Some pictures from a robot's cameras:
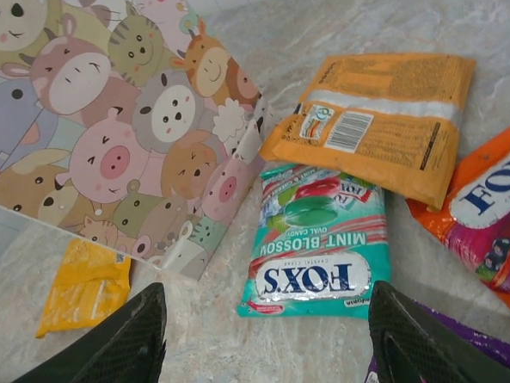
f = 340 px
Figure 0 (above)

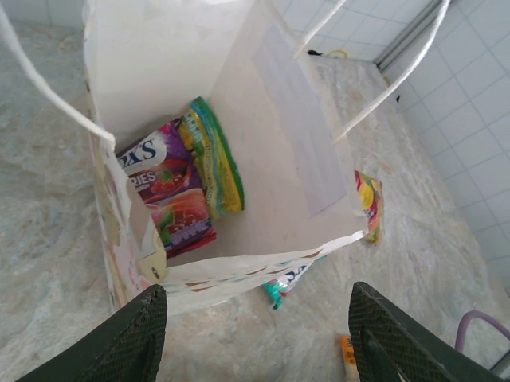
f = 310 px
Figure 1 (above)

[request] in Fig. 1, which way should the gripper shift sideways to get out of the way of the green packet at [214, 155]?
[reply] Right.
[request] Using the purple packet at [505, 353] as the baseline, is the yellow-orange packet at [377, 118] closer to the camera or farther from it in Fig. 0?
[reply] Farther.
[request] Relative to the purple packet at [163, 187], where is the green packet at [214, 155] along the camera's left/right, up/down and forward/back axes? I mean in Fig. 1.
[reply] 55 mm right / 33 mm up / 6 mm back.
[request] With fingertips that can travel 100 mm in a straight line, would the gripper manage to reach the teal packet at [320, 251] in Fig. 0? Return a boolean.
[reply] False
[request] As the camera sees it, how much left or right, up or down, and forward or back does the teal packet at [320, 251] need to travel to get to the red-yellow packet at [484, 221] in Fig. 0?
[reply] 108 mm right / 28 mm up / 36 mm back.
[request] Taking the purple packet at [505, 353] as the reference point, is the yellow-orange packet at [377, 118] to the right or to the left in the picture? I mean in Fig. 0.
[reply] Left.
